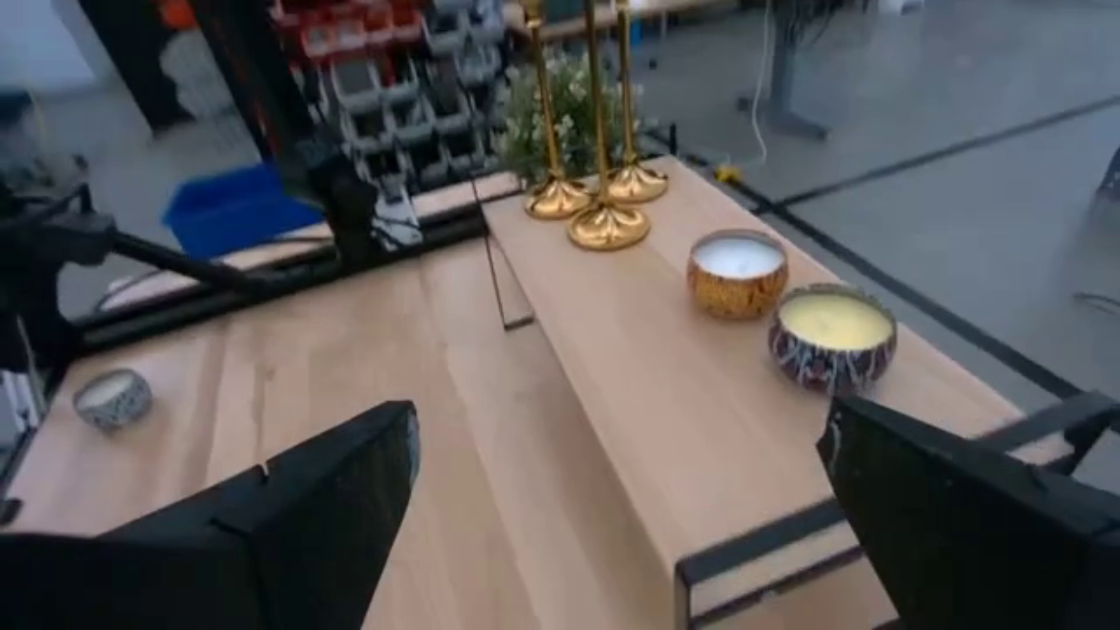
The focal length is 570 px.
**Question:** Is the short round candle at pixel x=737, y=259 more than 0.04m wide, edge to edge? True or false?
**Answer:** true

